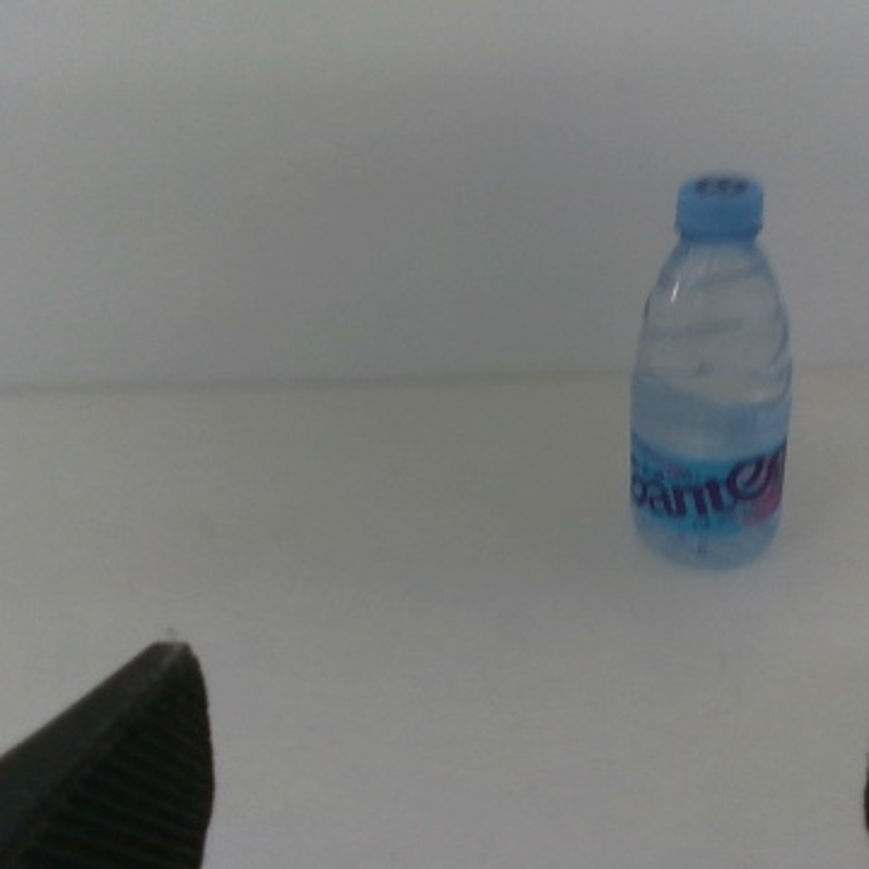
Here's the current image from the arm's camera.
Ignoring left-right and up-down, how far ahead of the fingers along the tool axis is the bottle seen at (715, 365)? approx. 307 mm
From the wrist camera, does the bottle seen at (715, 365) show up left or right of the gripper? right
